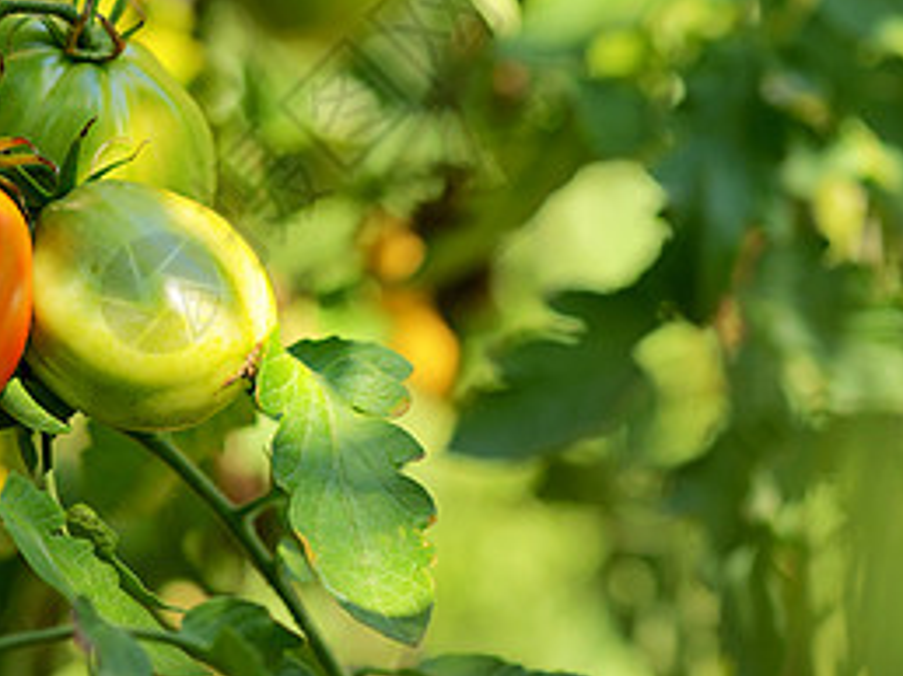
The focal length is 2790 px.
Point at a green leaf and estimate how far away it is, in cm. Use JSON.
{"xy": [351, 478], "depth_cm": 59.5}
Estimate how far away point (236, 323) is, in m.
0.61
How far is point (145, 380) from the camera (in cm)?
60.0
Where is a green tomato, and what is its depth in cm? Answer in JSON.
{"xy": [145, 306], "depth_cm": 60.0}
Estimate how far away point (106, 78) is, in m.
0.65
